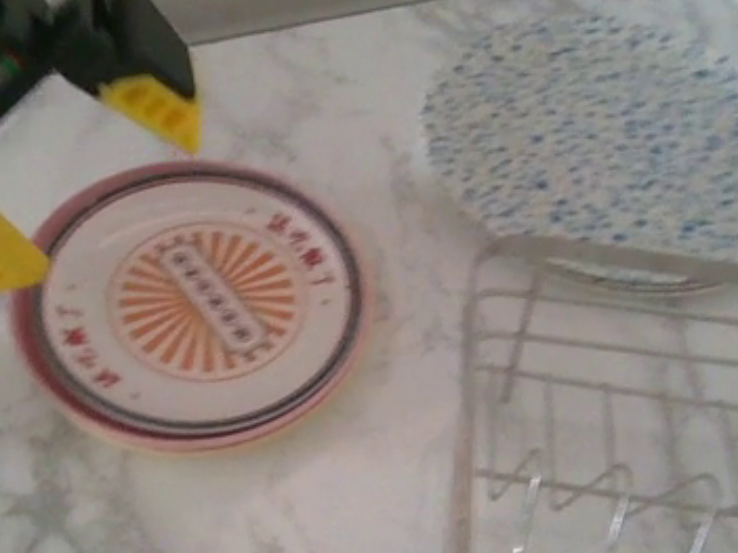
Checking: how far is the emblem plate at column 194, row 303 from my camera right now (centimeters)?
It's about 47.0 centimeters away.
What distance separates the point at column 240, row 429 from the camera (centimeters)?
It's 41.4 centimeters away.
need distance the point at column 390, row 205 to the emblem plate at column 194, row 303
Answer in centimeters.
Somewhere around 15.4 centimeters.
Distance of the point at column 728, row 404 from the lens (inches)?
I'd say 18.7 inches.
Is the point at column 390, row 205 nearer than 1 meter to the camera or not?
yes
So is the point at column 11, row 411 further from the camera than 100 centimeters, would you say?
no
